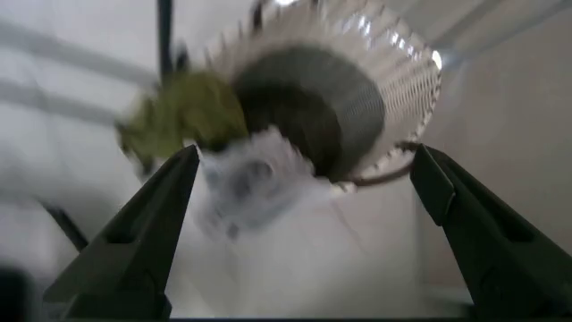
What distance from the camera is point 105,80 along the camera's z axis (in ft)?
2.530

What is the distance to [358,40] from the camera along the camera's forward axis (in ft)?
1.991

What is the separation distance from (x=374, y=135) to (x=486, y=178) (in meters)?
0.447

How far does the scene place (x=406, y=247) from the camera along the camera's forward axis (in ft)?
3.209

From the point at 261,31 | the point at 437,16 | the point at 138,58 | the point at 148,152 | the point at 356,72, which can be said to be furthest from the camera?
the point at 437,16

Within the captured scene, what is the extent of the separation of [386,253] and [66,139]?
38.43 inches

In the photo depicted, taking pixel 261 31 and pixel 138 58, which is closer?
pixel 261 31

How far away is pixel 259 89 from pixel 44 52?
0.567 metres

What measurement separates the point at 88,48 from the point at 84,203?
0.426 metres

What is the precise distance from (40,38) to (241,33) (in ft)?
2.206

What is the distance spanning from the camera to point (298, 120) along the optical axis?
87.1 centimetres

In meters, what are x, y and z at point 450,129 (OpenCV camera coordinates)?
(0.588, -0.114, 1.003)

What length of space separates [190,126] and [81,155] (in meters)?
0.522

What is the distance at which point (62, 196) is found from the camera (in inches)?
26.34

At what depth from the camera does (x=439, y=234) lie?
0.937 m

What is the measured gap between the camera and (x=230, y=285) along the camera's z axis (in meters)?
0.750

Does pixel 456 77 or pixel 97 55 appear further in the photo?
pixel 456 77

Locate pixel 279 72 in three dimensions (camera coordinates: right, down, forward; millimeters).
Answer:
(-10, -217, 696)

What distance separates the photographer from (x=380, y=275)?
0.914 m

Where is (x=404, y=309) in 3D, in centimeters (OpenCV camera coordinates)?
(38.5, 47.2, 90.6)

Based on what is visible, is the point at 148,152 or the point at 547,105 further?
the point at 547,105

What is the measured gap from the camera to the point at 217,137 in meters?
0.379

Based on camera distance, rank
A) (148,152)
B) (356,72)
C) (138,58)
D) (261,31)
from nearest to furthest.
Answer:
(148,152)
(261,31)
(356,72)
(138,58)
